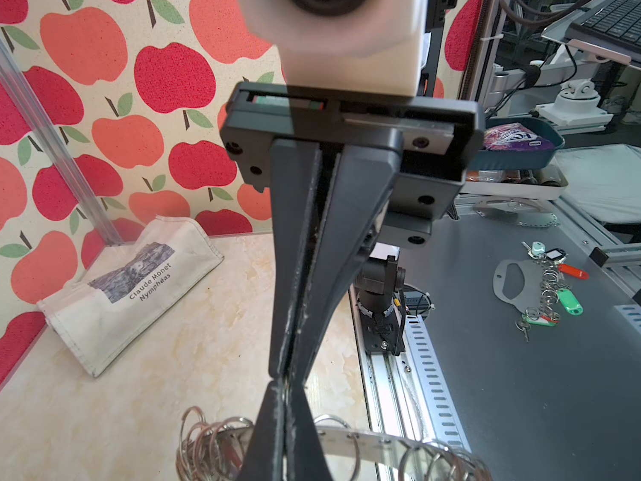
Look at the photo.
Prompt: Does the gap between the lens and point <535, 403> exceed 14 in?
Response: Yes.

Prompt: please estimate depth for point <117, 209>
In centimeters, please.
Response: Looks like 80.9 cm.

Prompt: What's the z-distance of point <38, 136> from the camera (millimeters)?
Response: Somewhere near 630 mm.

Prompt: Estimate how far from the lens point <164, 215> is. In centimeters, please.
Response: That's 83.1 cm.

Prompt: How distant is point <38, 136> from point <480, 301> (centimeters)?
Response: My estimate is 108.6 cm.

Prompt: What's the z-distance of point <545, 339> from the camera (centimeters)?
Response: The depth is 55.9 cm.

